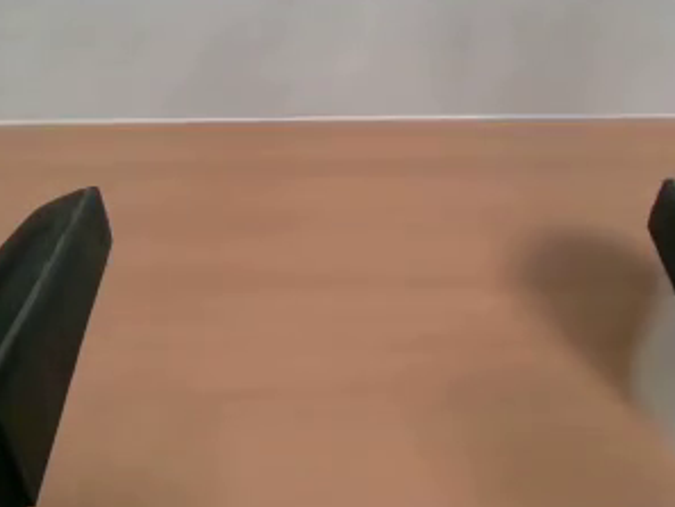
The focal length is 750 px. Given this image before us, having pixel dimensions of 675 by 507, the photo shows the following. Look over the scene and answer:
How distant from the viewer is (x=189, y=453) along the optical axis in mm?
531

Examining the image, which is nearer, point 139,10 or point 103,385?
point 103,385

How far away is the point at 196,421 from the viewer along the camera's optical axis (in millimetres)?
553

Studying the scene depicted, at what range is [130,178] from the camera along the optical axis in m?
0.828

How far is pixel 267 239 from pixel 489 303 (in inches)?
8.92

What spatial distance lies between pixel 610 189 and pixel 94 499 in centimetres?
62.6

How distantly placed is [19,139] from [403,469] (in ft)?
2.108

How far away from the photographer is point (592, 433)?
55.6cm

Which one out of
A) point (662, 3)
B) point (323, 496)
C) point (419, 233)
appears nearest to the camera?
point (323, 496)

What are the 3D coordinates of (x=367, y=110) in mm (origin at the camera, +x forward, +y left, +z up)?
(962, -37, 187)

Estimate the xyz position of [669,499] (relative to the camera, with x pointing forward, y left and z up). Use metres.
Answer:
(0.513, -0.229, -0.170)

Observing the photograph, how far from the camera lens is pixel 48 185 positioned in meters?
0.788

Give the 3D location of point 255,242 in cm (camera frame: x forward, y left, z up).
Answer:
(73.5, 8.2, 1.2)

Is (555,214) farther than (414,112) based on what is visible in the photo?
No

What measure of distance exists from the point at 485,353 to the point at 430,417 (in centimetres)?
8.8

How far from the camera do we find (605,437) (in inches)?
21.75

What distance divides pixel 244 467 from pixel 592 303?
351 mm

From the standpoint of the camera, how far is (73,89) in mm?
920

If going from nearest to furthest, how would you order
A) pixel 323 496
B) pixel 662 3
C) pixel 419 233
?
pixel 323 496, pixel 419 233, pixel 662 3

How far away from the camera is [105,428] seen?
0.547 m

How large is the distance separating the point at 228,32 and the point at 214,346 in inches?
17.31

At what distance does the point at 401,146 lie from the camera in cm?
90.4

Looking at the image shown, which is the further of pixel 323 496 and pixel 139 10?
pixel 139 10
